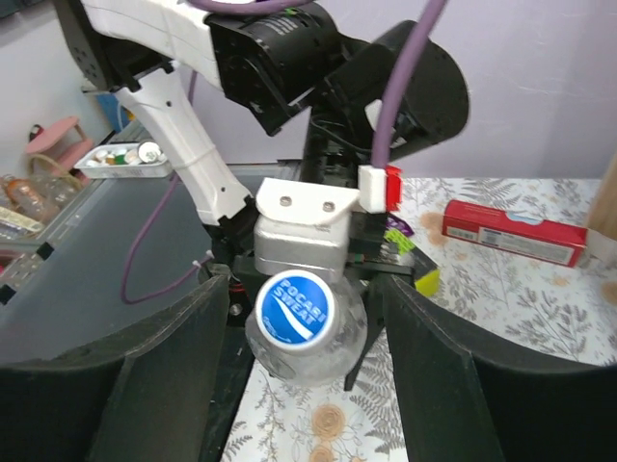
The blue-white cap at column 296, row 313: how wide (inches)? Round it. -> 1 inch
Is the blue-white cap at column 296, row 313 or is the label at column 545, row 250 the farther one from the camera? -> The label
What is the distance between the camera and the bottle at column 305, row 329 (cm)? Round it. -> 13 centimeters
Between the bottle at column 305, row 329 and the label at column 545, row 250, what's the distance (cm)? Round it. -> 52 centimeters
